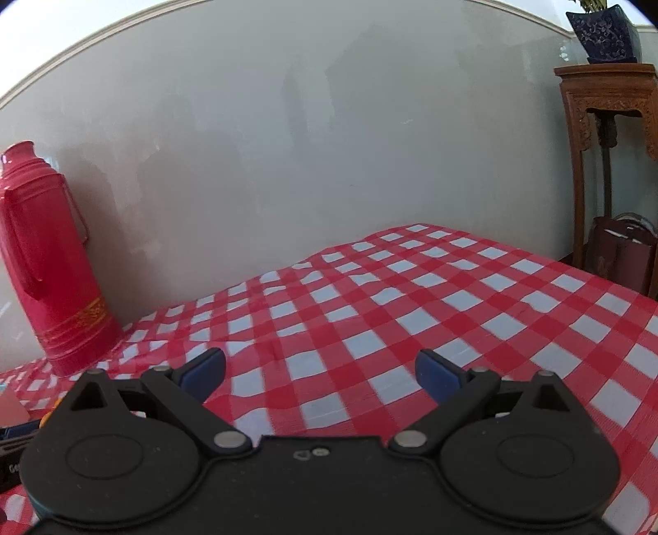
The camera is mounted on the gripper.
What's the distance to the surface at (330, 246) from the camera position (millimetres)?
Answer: 557 millimetres or so.
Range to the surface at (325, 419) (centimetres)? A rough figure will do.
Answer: Maybe 20 centimetres.
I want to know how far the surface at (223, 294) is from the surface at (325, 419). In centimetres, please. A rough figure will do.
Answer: It comes to 33 centimetres.
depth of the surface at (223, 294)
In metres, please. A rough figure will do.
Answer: 0.48 metres from the camera.
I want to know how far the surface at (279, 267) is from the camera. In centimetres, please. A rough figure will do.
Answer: The depth is 54 centimetres.
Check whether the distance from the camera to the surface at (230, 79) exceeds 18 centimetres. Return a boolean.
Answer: true
